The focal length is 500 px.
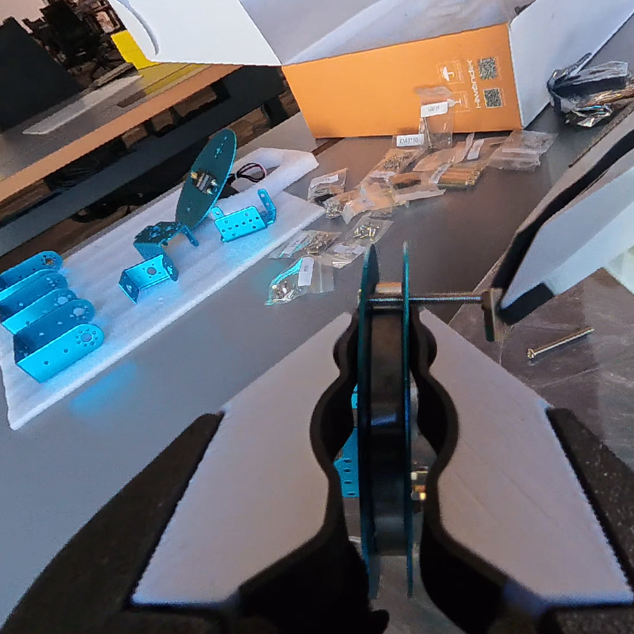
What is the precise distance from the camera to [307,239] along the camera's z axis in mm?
452

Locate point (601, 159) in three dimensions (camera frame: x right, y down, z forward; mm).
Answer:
(89, -48, 148)

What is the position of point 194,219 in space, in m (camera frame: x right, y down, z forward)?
(-0.122, -0.097, 0.557)

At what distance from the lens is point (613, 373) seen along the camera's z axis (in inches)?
8.88

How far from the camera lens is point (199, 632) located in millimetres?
59

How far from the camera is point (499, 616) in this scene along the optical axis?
0.06m

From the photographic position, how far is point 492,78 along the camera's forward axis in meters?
0.43

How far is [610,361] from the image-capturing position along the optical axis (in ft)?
0.76

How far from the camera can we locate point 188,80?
1245 mm

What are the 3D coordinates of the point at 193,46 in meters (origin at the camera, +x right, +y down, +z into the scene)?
(-0.149, -0.339, 0.701)

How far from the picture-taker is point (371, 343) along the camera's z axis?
12.7 centimetres

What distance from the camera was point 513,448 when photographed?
0.08 metres
